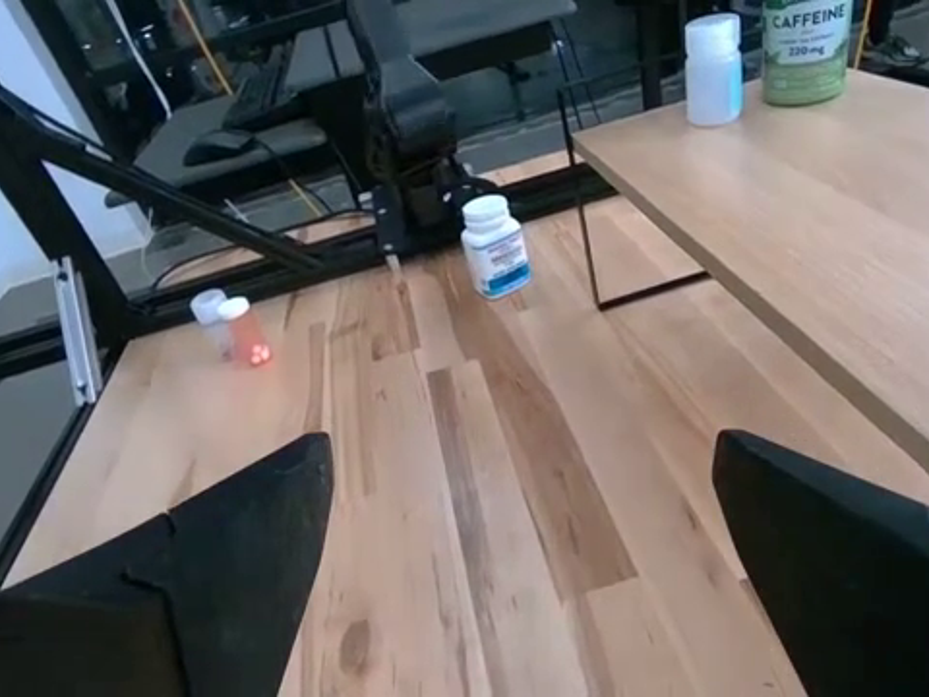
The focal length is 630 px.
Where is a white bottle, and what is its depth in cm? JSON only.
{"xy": [496, 246], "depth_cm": 54.3}
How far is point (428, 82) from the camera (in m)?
0.59
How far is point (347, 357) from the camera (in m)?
0.55
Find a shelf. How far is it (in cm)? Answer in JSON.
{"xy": [866, 231], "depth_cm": 26.5}
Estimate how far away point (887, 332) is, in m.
0.21
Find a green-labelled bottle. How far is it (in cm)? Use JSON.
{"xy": [804, 51], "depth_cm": 37.5}
